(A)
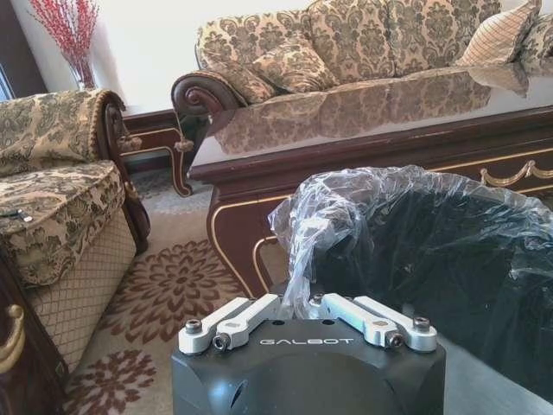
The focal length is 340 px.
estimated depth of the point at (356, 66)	2.2 m
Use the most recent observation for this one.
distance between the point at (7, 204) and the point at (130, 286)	0.5 m
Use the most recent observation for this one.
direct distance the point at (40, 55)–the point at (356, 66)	2.1 m
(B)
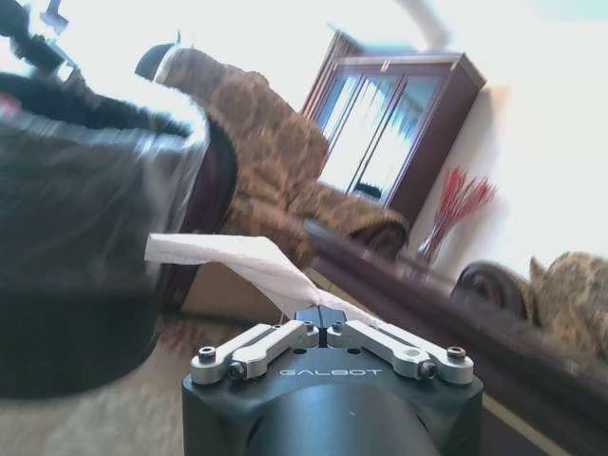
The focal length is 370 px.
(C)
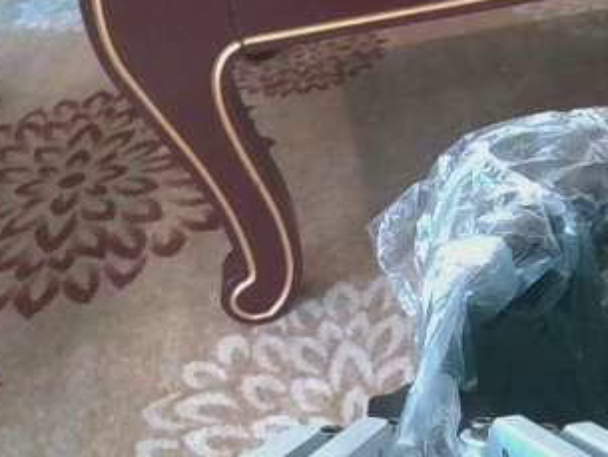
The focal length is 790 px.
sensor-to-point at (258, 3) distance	0.6 m
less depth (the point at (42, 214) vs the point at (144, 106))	the point at (144, 106)
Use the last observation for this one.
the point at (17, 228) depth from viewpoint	1.1 m
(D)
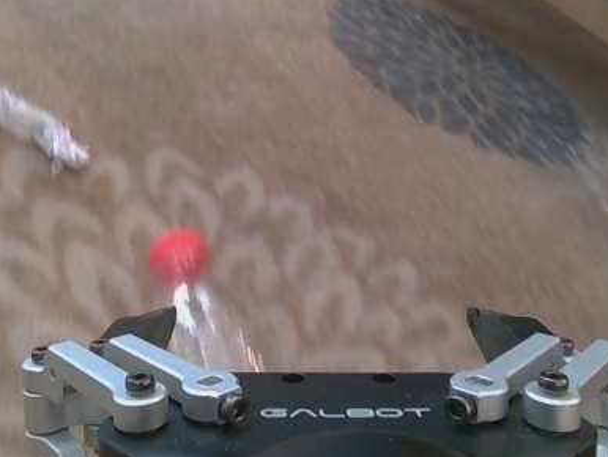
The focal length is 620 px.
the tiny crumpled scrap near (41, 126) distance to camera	0.4 m
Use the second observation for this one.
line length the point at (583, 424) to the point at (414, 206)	2.7 m
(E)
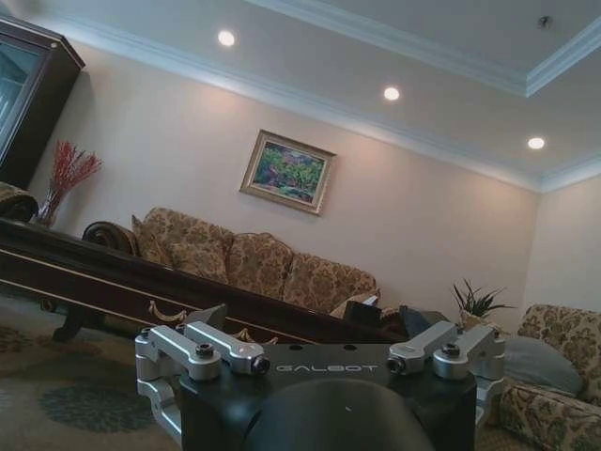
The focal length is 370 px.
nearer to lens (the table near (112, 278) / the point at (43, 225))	the table near (112, 278)
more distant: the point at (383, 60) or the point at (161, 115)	the point at (161, 115)
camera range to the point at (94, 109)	3.3 m
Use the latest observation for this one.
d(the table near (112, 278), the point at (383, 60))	2.5 m
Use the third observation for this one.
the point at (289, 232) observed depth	0.8 m
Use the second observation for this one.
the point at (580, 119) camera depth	2.4 m
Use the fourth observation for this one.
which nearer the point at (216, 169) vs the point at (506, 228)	the point at (216, 169)
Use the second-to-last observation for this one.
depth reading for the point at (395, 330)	0.4 m
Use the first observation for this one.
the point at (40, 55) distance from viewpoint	2.3 m
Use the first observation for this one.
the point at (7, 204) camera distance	0.8 m
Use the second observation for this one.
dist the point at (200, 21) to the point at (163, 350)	3.1 m
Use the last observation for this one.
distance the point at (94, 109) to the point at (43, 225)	1.2 m
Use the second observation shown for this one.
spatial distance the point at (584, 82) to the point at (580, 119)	0.3 m
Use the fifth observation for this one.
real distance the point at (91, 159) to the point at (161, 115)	0.7 m
